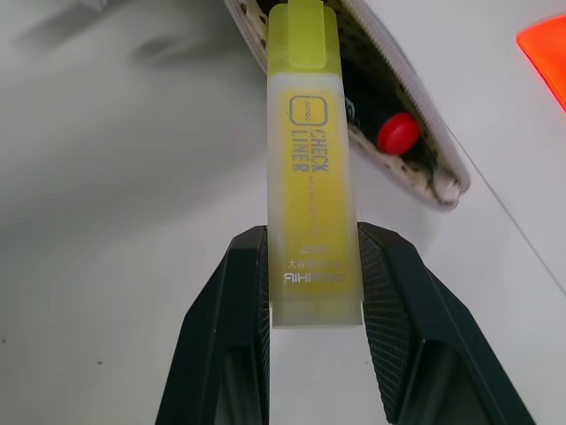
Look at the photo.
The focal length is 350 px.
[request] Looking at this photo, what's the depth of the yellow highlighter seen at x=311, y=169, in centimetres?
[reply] About 9.5 cm from the camera.
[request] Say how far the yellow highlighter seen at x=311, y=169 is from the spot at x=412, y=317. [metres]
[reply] The distance is about 0.048 m.
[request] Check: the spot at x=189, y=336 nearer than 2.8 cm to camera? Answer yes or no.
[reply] no
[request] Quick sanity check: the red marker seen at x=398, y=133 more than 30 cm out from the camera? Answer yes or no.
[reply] no
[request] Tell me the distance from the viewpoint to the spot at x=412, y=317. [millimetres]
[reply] Its depth is about 61 mm.
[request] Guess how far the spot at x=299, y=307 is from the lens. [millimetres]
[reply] The spot at x=299, y=307 sits about 83 mm away.
